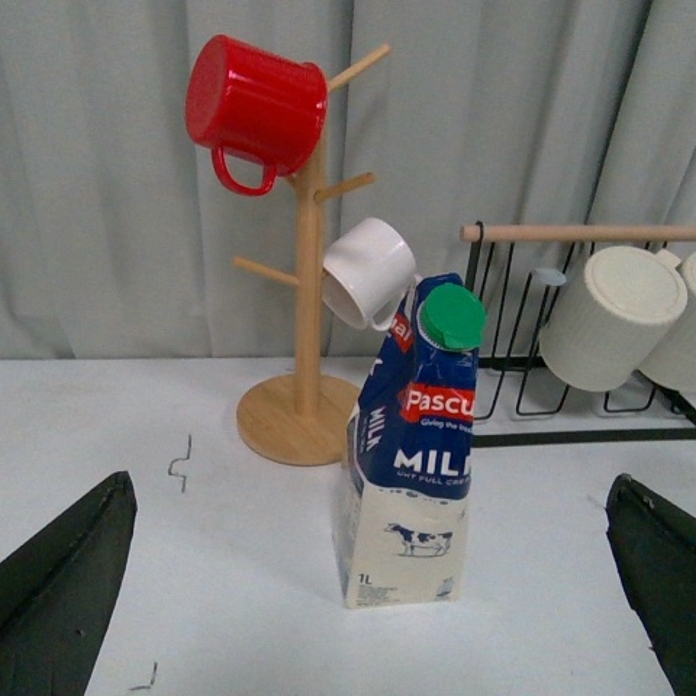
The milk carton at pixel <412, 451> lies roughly 19.4 centimeters from the fingertips.
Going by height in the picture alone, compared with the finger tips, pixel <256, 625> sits lower.
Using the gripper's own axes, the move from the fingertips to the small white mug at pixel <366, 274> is 3.8 centimeters right, 10.2 centimeters down and 34.9 centimeters forward.
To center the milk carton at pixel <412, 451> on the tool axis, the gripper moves 4.4 centimeters right and 11.6 centimeters down.
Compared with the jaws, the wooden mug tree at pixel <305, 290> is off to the left.
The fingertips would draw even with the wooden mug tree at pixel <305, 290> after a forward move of 34.1 centimeters.
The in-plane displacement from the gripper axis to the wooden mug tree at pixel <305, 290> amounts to 1.0 centimeters left and 11.3 centimeters down.
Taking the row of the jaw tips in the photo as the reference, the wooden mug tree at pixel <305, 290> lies above it.
